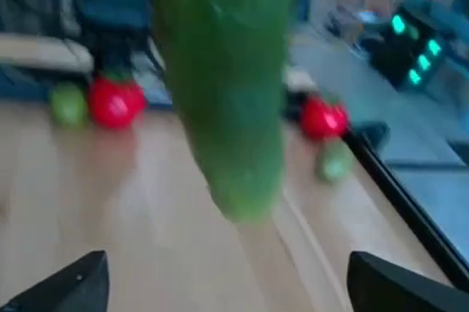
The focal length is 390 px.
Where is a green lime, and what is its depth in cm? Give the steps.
Location: (66, 95)
Endpoints: (69, 83), (69, 125)
Apparent size = 125 - 83 = 42 px
Physical size ≈ 5.5 cm
Depth = focal length × physical size / apparent size = 390 × 5.5 / 42 = 51.1 cm
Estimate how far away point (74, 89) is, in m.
0.50
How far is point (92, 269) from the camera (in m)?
0.09
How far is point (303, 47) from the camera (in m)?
3.52
